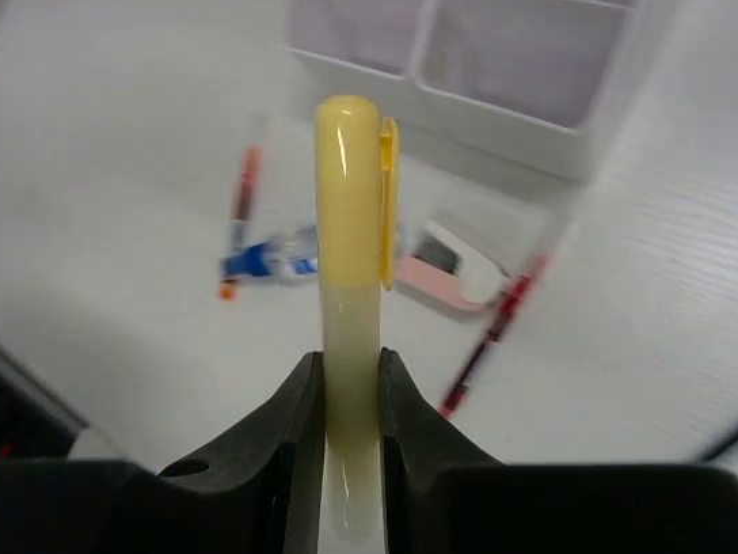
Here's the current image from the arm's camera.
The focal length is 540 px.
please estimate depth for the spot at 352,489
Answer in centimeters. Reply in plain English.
The camera sees the spot at 352,489 at a depth of 13.9 cm.
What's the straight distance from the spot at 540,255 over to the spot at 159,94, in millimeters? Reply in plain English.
Going straight from the spot at 540,255 to the spot at 159,94 covers 351 mm.
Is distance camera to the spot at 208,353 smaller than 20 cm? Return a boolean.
false
